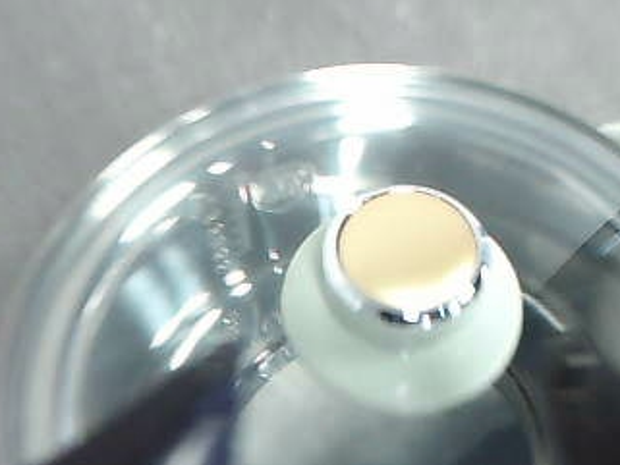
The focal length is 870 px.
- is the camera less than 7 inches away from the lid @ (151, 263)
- no
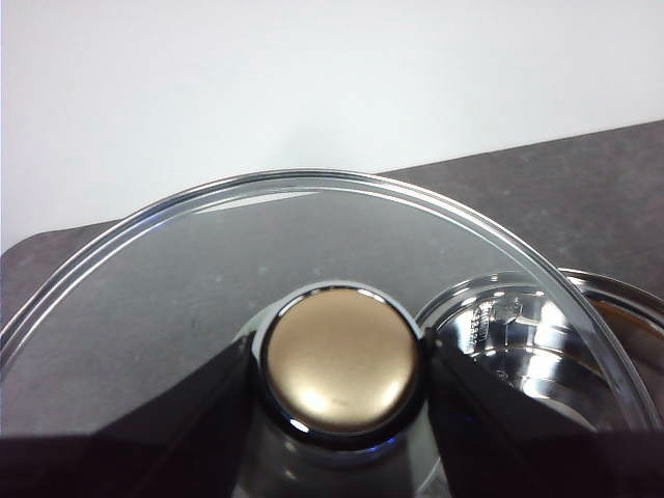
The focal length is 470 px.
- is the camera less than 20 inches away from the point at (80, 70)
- no
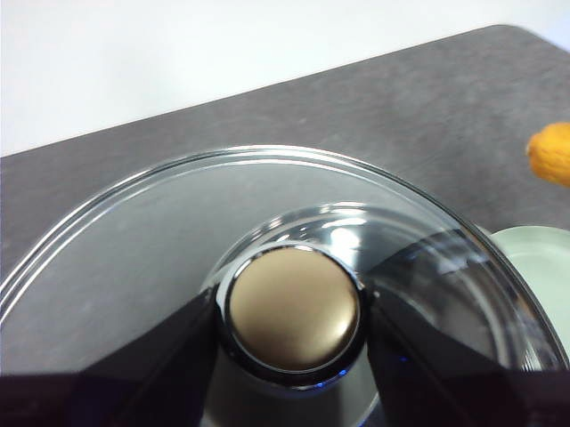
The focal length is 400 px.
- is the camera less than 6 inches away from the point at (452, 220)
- no
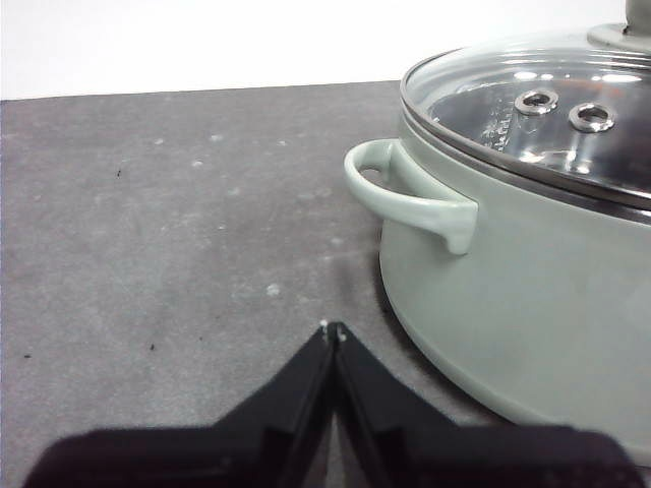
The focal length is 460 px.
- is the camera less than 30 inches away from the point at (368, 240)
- yes
